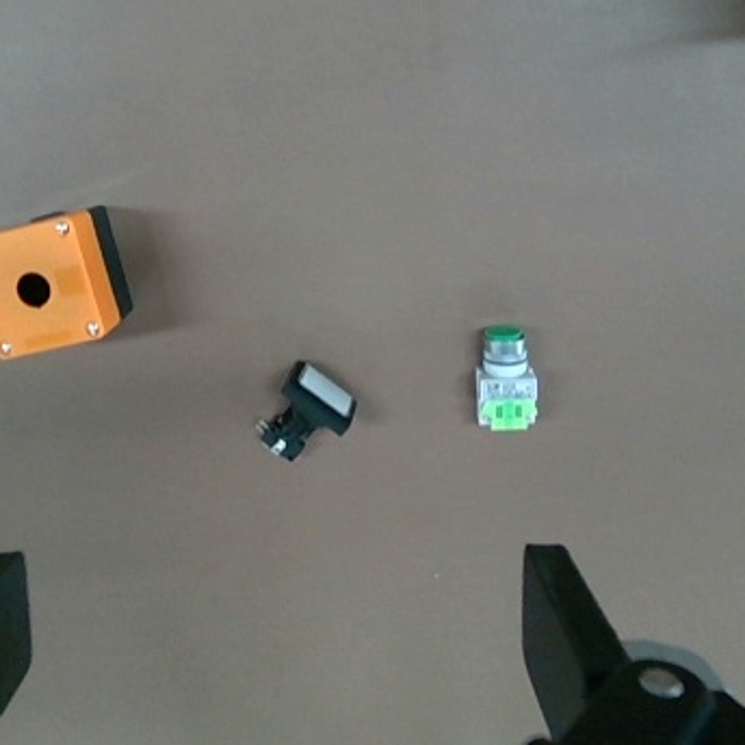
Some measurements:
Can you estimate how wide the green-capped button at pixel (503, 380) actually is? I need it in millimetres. 40 millimetres.
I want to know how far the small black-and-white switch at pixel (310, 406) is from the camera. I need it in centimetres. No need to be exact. 55 centimetres.
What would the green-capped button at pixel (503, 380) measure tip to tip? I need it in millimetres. 69 millimetres.
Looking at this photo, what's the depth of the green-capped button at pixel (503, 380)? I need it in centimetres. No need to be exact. 54 centimetres.
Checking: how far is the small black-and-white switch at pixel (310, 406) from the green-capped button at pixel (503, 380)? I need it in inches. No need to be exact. 5 inches.
